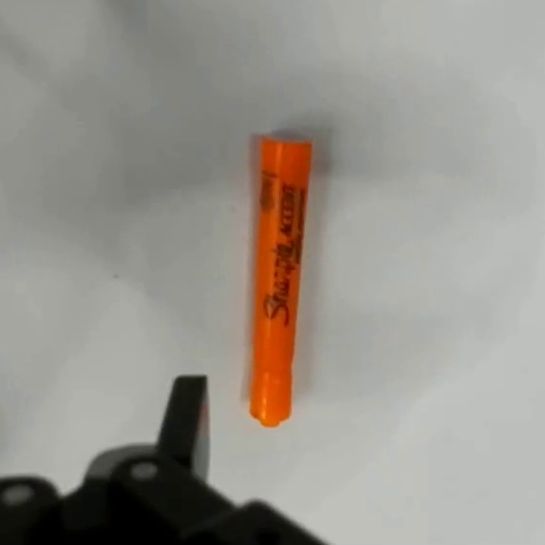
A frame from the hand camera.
<question>Not the length, the width: how wide is the marker? In m, please.</question>
<answer>0.018 m.</answer>
